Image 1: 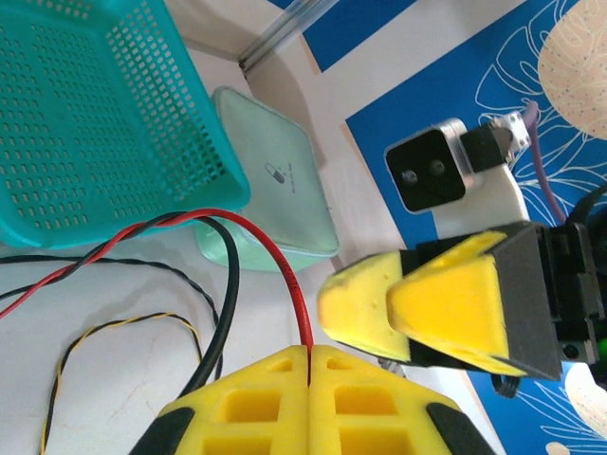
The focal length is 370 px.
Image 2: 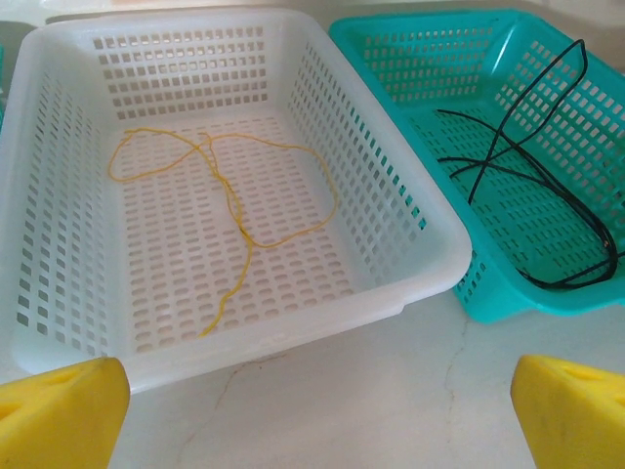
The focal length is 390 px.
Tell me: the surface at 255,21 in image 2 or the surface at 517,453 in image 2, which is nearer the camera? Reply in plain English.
The surface at 517,453 in image 2, by the look of it.

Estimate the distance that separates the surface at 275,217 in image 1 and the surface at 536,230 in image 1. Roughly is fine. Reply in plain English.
Around 38 centimetres.

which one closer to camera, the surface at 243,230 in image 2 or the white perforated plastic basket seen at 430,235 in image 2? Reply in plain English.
The white perforated plastic basket seen at 430,235 in image 2 sits closer.

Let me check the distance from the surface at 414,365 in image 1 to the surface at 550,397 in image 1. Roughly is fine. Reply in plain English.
They're about 64 centimetres apart.

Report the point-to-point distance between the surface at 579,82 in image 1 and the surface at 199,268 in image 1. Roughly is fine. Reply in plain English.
63 centimetres

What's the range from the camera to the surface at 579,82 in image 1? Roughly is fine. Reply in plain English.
Looks like 57 centimetres.

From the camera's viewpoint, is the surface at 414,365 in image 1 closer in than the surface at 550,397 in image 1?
yes

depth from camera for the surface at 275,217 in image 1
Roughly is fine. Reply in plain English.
Roughly 51 centimetres from the viewpoint.

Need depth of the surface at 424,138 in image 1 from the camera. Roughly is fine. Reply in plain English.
About 20 centimetres from the camera.

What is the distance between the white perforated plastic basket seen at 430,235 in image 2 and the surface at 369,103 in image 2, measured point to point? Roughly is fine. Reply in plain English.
Just about 13 centimetres.

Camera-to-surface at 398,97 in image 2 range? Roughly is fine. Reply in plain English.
Looks like 47 centimetres.

